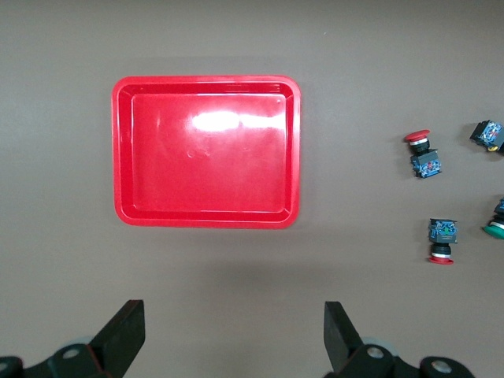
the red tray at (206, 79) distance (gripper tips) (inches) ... 17.5
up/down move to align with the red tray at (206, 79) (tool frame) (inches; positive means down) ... -8.8
